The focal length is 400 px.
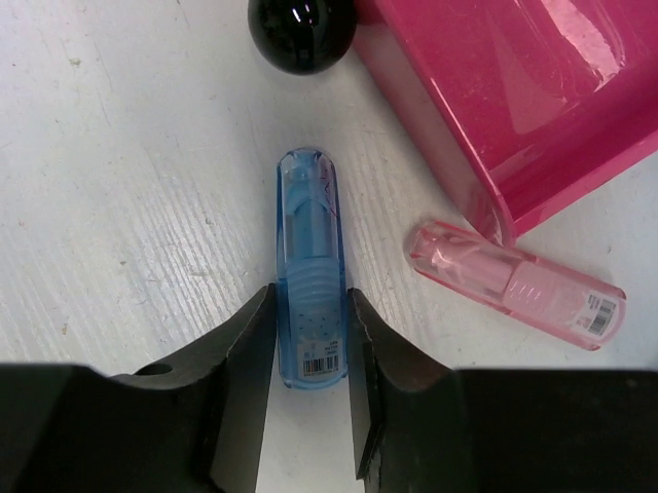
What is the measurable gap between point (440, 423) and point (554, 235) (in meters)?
0.144

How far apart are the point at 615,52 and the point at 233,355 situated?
155mm

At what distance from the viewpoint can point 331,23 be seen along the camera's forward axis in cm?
10.5

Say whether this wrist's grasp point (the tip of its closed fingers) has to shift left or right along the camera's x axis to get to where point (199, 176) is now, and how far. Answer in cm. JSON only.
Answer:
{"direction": "left", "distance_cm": 3.9}

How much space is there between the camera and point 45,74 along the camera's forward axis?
13.2 cm

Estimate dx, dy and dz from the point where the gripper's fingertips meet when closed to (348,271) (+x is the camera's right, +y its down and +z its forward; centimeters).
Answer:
(1.3, -0.9, 0.3)

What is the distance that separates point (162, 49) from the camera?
0.134 m

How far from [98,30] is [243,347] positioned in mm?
118

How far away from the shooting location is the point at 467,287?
149 mm

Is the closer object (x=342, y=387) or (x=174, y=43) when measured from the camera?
(x=174, y=43)

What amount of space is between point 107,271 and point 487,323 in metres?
0.146

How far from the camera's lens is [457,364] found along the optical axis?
16.2 cm

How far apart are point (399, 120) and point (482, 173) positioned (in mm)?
47

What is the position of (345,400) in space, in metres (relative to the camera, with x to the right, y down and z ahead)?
(0.007, 0.059, 0.162)

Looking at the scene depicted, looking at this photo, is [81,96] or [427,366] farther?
[81,96]

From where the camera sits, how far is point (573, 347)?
0.539 feet

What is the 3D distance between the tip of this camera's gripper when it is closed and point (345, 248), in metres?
0.022

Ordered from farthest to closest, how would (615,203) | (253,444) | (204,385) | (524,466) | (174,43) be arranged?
(615,203), (174,43), (253,444), (204,385), (524,466)

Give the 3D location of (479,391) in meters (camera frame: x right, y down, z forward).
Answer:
(0.012, 0.011, 0.032)

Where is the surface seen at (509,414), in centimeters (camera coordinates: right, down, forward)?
(1.4, 1.3, 3.1)

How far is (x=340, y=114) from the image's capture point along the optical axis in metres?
0.141

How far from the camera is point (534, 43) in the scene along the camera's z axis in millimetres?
135

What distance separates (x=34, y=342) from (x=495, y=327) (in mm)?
177

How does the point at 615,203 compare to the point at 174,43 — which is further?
the point at 615,203

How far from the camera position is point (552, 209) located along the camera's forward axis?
0.113m

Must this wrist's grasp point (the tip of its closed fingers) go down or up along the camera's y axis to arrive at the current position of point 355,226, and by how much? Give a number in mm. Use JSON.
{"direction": "up", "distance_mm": 26}

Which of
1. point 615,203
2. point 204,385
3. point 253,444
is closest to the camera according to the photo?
point 204,385
